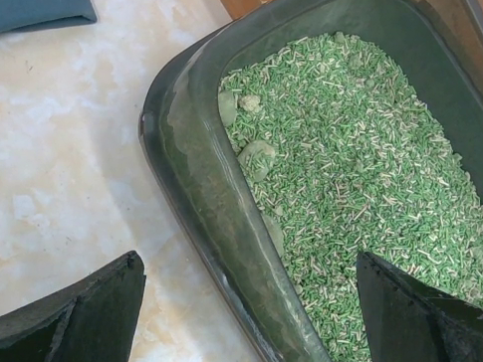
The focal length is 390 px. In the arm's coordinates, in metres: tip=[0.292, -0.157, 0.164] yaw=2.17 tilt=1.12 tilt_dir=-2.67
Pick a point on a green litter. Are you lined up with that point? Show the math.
Green litter: pixel (361, 172)
Where the gripper would land if it went straight down: (217, 276)
Gap right in the image ≈ 0.120 m
Gap up in the image ≈ 0.087 m
Image right, in the arm's axes = (cos(yaw), sin(yaw)) = (cos(2.17), sin(2.17)) = (-0.564, 0.826)
Image up, in the arm's axes = (-sin(yaw), cos(yaw)) = (-0.826, -0.564)
Move = gap right × image right + gap up × image up = 0.120 × (-0.564, 0.826) + 0.087 × (-0.826, -0.564) = (-0.140, 0.050) m
New position = tip + move = (0.292, -0.157) + (-0.140, 0.050) = (0.152, -0.107) m
Distance to move = √((-0.140)² + 0.050²) = 0.149 m
Lined up (within 0.02 m)? 0.149 ≥ 0.02, so no
